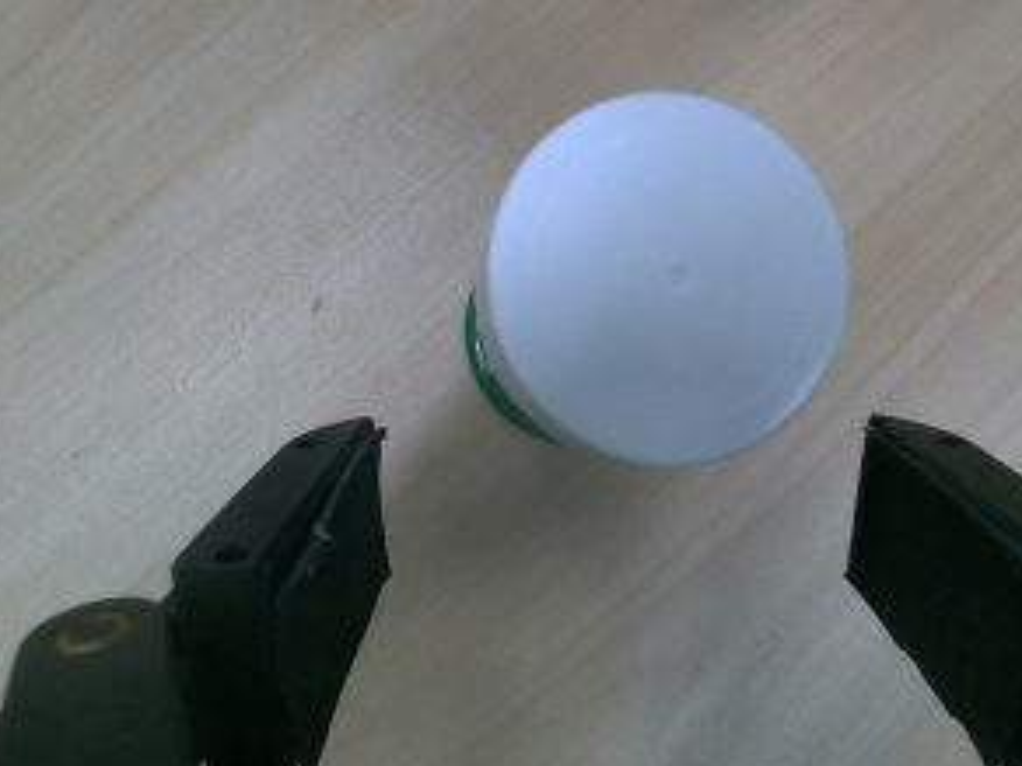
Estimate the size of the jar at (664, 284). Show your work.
Real size ≈ 4.0 cm
Edges: (623, 461), (709, 100)
Size in pixels = √((709 − 623)² + (461 − 100)²) = 371 px
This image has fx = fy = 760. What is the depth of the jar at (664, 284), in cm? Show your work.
Distance from the camera = focal length × real size ÷ size in pixels = 760 × 4.0 ÷ 371 = 8.2 cm
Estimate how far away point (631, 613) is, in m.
0.137
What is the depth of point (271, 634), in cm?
6.5
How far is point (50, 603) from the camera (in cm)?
12.1
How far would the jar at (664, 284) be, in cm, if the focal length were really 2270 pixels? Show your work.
Distance from the camera = focal length × real size ÷ size in pixels = 2270 × 4.0 ÷ 371 = 24.5 cm
